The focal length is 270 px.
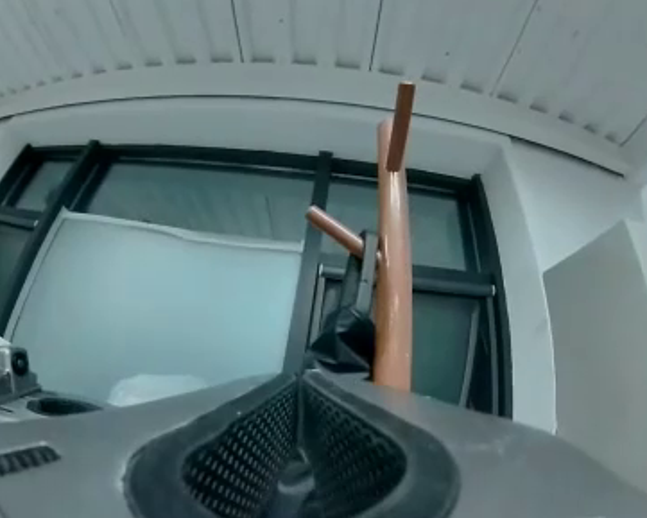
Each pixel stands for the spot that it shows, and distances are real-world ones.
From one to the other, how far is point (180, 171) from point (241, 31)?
0.954 m

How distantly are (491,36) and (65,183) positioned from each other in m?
2.723

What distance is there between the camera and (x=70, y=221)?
4.307 feet

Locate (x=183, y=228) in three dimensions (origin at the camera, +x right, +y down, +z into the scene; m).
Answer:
(-0.803, -0.169, 1.427)

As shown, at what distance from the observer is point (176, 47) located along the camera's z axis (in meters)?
1.182

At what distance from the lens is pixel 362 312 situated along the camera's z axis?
211 mm

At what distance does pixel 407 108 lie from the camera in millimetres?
249

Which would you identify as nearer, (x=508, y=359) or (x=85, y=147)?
(x=508, y=359)

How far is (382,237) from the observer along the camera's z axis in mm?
261

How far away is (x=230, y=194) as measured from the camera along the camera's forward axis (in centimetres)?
153.4

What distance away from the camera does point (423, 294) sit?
129.1 centimetres

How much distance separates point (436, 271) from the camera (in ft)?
4.117

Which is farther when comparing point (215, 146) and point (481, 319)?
point (215, 146)

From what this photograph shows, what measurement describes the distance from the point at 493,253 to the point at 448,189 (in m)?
0.527

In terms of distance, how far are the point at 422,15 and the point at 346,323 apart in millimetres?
1529

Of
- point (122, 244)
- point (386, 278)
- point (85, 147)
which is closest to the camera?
point (386, 278)

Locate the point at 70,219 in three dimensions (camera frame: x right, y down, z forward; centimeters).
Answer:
(-163.1, -23.0, 131.8)

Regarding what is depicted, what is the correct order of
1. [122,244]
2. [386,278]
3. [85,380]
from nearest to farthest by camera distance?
[386,278] < [85,380] < [122,244]

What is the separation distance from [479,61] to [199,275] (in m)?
1.872

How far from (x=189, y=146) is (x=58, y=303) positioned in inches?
49.61

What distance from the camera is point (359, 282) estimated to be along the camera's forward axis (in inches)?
9.15

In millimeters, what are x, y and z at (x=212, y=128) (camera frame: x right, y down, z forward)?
(-652, -773, 1406)
